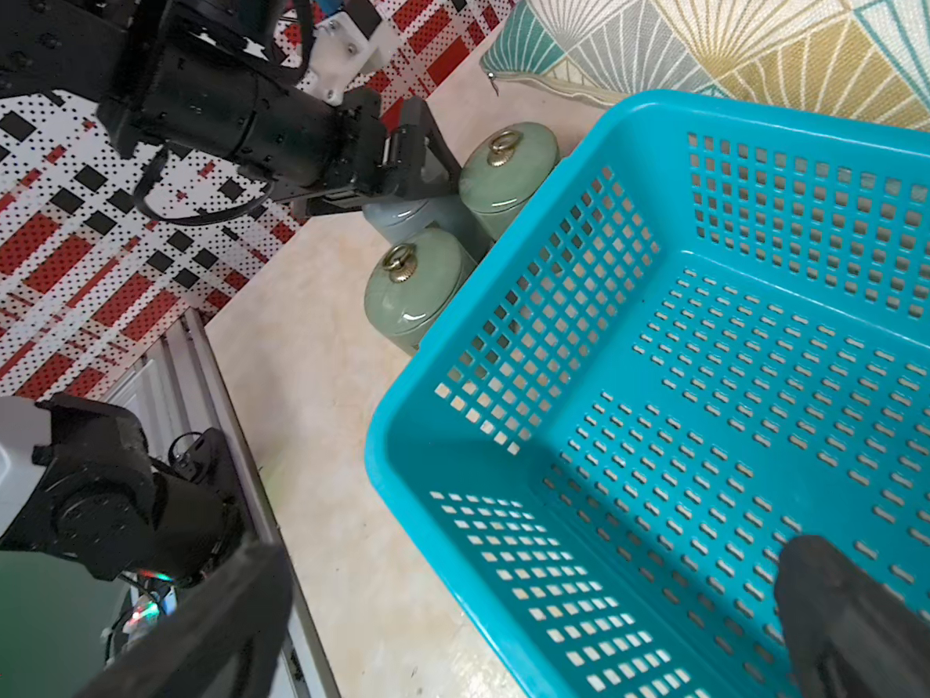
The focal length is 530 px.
Relative to my fingers, the olive canister at 421,272 is on my left.
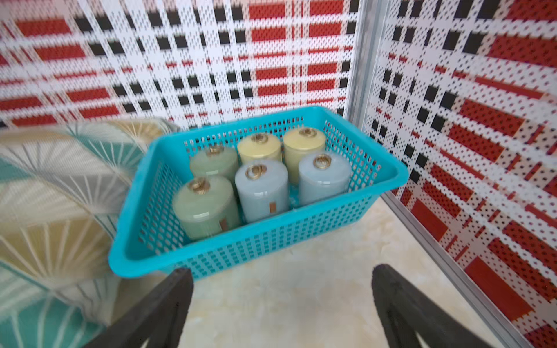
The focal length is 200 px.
Relative to my fingers, the pale grey canister at 325,170 is on my right.
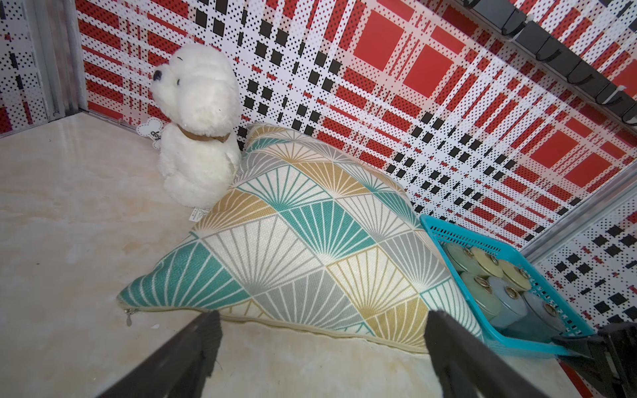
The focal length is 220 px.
Relative to my fingers, the cushion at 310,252 is on my left.
